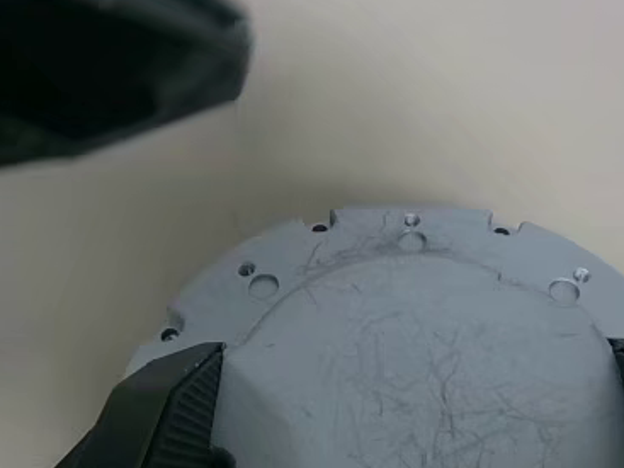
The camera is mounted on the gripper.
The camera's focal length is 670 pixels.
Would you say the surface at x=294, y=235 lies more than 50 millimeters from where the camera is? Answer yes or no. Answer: Yes
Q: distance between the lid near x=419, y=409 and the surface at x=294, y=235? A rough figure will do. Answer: 39 millimeters
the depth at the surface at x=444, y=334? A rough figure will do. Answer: 94 millimeters
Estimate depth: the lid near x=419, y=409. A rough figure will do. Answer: 86 millimeters
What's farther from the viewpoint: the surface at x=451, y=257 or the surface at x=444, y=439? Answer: The surface at x=451, y=257
